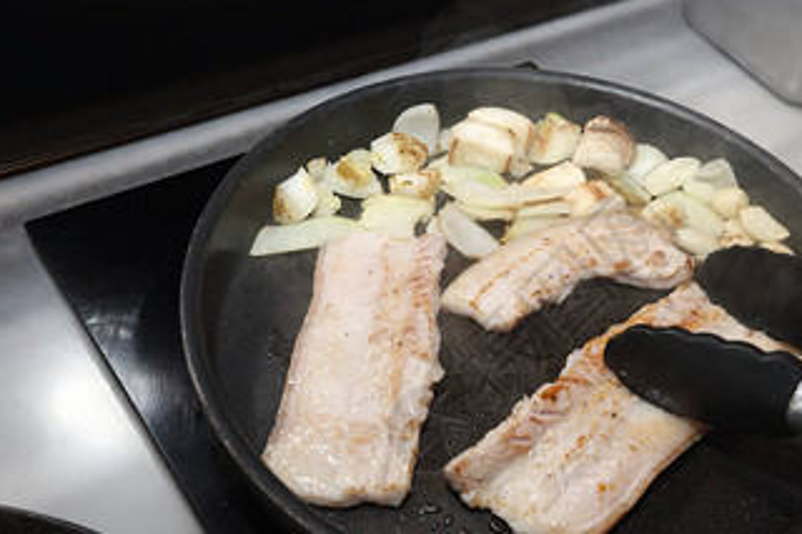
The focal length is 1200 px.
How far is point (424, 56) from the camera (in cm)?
69.3
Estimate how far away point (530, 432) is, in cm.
48.6
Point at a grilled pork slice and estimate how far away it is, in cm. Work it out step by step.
Pixel: (585, 439)
Edge pixels: (497, 515), (725, 314)
Size in the image = sqrt((725 - 497)^2 + (515 - 314)^2) = 304 px
Actual size ≈ 12.2 cm
Distance = focal length * actual size / size in the image = 1200 * 12.2 / 304 = 48.2 cm
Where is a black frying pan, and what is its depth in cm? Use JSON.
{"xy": [487, 372], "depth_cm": 52.3}
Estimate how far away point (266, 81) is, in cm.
64.2
